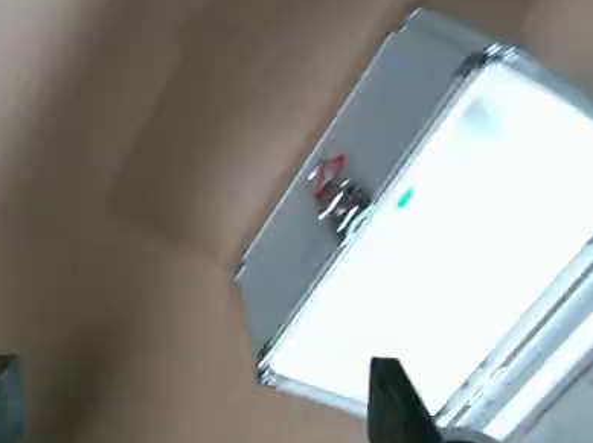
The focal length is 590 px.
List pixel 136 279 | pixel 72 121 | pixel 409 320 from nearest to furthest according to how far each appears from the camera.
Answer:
pixel 72 121 → pixel 409 320 → pixel 136 279

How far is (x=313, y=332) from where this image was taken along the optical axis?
1.264 feet

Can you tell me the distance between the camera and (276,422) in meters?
0.590

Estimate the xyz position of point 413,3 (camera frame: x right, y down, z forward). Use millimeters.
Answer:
(81, -152, 411)

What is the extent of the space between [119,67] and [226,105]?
79mm

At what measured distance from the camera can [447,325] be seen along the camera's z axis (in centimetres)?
43.3

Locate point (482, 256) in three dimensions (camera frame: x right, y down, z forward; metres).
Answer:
(0.121, 0.022, 0.407)

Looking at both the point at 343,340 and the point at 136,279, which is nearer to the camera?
the point at 343,340

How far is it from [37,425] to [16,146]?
0.272m

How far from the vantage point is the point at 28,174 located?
403mm

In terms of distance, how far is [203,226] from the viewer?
0.460 m

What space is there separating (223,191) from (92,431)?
26.9cm

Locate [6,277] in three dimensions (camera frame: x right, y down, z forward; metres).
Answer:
(-0.224, 0.044, 0.440)

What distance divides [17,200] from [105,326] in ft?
0.440

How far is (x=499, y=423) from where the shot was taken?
456 millimetres

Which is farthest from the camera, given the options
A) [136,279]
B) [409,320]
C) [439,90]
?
[136,279]

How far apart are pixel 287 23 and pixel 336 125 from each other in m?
0.080

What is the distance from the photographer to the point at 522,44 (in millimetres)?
449

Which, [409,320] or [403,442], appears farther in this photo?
[409,320]

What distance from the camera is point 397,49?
39.3cm

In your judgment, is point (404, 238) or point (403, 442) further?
point (404, 238)

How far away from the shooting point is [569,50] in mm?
461

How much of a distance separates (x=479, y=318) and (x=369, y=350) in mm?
81
